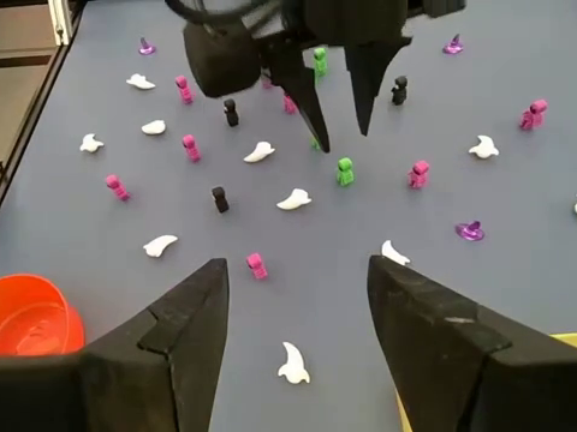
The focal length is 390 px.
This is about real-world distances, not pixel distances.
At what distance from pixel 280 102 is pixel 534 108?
0.262 m

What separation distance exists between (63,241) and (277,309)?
0.777 ft

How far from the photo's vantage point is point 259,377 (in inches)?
12.65

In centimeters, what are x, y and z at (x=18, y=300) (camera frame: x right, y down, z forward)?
(-25.2, 7.9, 34.5)

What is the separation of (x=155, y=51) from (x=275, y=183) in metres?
0.284

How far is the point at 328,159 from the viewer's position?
424mm

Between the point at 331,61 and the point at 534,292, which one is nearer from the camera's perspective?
the point at 534,292

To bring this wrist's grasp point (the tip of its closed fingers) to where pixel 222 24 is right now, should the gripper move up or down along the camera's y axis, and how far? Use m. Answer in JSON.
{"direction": "up", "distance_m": 0.139}

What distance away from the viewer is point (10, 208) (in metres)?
0.417

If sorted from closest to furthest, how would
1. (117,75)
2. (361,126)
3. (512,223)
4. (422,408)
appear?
(422,408)
(361,126)
(512,223)
(117,75)

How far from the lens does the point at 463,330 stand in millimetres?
68

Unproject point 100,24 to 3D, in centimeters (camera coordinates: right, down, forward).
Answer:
(-28.6, -29.1, 57.0)

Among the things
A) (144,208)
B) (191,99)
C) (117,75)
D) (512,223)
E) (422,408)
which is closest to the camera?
(422,408)

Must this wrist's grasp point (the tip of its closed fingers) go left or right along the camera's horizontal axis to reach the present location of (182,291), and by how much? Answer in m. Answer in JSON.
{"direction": "left", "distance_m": 0.024}

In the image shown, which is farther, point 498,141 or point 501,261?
point 498,141

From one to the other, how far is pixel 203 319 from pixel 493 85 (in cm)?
48.8

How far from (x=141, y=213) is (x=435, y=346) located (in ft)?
1.237

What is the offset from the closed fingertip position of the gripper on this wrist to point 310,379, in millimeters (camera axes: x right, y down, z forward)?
(15, 115, 209)

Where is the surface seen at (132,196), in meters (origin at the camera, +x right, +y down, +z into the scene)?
(-0.170, -0.022, 0.415)

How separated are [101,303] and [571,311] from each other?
409mm

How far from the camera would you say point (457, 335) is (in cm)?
6.9

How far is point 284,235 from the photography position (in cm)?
38.3

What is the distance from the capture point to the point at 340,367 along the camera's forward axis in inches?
12.71

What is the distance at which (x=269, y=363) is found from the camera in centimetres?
32.7

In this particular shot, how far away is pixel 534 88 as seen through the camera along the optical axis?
1.493 ft

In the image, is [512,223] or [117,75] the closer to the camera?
[512,223]

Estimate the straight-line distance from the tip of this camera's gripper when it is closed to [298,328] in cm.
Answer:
24.3
